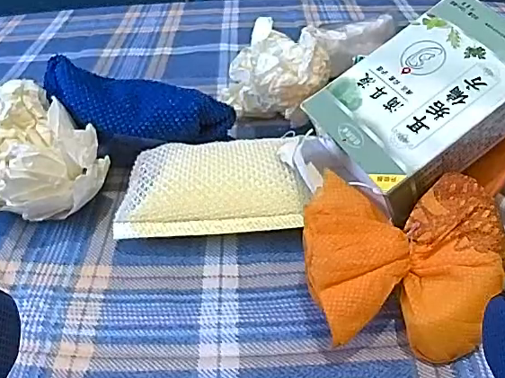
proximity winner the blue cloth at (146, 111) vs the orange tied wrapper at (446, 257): orange tied wrapper
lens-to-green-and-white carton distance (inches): 7.5
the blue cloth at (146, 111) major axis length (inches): 3.3
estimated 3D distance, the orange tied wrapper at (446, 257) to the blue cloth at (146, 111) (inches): 5.4
